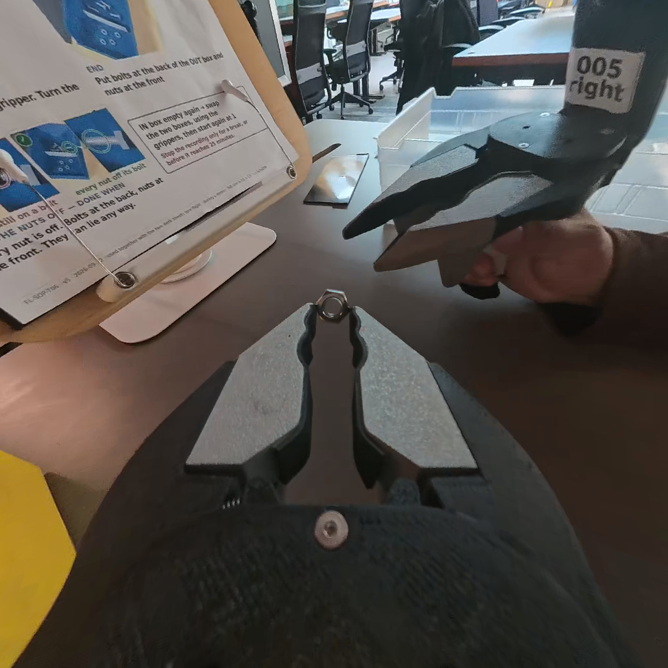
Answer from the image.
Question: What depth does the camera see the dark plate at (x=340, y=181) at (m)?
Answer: Roughly 0.476m from the viewpoint.

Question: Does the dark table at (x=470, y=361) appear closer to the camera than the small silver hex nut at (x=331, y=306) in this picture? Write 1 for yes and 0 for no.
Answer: 0

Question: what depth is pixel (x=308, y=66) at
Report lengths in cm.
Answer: Looks like 223.3cm.

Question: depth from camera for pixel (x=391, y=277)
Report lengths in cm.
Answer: Pixel (x=391, y=277) sits about 30.8cm away.

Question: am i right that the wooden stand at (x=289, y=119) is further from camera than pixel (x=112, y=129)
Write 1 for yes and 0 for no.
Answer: 1

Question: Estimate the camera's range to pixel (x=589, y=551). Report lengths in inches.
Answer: 5.9in.

